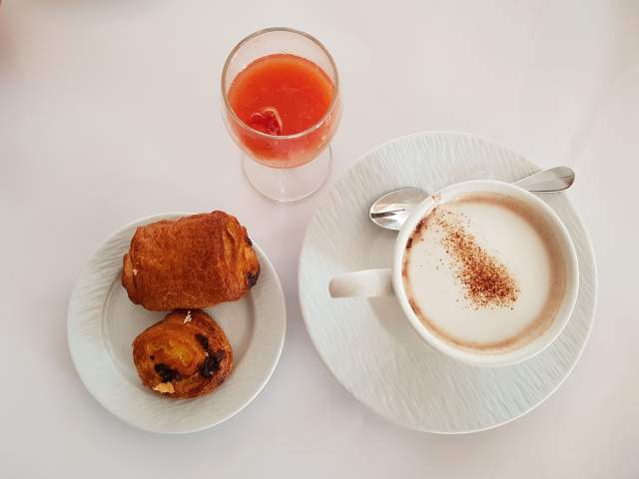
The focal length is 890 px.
i need the depth for pixel x=41, y=292
Give it in cm.
56.6 cm, roughly.
How far away does the chocolate chip pastry at pixel x=190, y=262 sit from the point where this was shot in cm?
Looks like 52.2 cm.
Work out how far the metal teaspoon at pixel x=412, y=197 is from the camera's viewpoint. Give it in cm.
Depth: 54.4 cm.
how far away is the stemmed glass at pixel x=274, y=148 from the camera in this shot
Give it in cm.
That's 51.7 cm.
What distance separates the white saucer at pixel x=383, y=326 from the camera in cm?
I'd say 53.2 cm.
Camera distance of pixel x=613, y=341 in cm?
The depth is 56.1 cm.
The white saucer at pixel x=383, y=326 is how far from the stemmed glass at pixel x=274, y=148 in cm?
It's about 12.5 cm.
So how far away from us is pixel x=45, y=6 in this picture in cm?
I'd say 59.5 cm.
